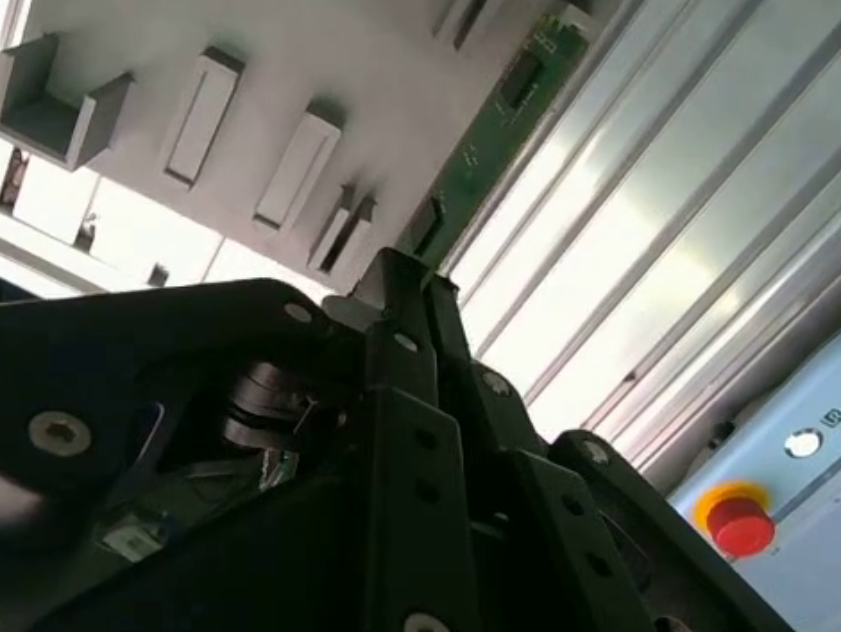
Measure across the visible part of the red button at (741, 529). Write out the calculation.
Real span ≈ 3.0 cm
Edge pixels: (721, 502), (759, 552)
Apparent span = √((759 - 721)² + (552 - 502)²) = 63 px
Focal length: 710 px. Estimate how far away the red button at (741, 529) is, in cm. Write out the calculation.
Distance = focal length · real span / apparent span = 710 · 3.0 / 63 = 33.8 cm
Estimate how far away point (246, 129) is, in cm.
30.7
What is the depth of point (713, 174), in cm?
31.4
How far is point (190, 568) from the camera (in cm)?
6.7
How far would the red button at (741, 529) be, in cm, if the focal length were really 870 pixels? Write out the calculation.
Distance = focal length · real span / apparent span = 870 · 3.0 / 63 = 41.4 cm
